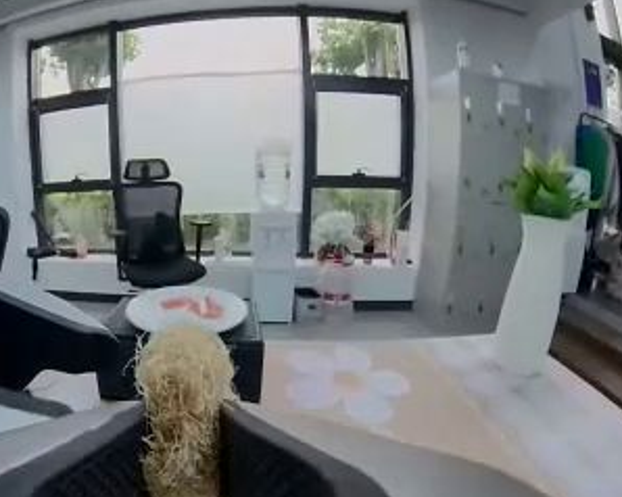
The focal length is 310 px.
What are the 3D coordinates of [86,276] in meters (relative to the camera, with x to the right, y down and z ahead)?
(-1.854, 0.248, 2.178)

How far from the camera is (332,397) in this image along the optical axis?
39.1 centimetres

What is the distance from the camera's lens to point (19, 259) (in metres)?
1.968

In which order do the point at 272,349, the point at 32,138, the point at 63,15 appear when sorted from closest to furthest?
the point at 272,349, the point at 63,15, the point at 32,138

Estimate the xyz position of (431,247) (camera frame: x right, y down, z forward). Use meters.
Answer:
(0.935, -0.008, 2.553)

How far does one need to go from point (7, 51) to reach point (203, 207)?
2298mm

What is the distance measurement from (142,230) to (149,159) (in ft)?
1.722

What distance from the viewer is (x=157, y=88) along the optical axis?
7.312ft

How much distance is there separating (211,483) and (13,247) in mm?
3122

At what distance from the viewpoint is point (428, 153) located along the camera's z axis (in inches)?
99.88

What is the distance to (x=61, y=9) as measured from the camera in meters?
1.644

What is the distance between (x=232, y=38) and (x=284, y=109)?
29.20 inches

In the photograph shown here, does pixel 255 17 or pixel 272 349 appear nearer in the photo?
pixel 272 349

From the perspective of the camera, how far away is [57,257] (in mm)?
2135

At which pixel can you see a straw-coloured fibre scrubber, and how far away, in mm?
(184, 408), 81 mm

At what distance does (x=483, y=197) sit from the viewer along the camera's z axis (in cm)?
227.2

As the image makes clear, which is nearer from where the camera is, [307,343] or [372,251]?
[307,343]

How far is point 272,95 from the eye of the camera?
8.044 feet
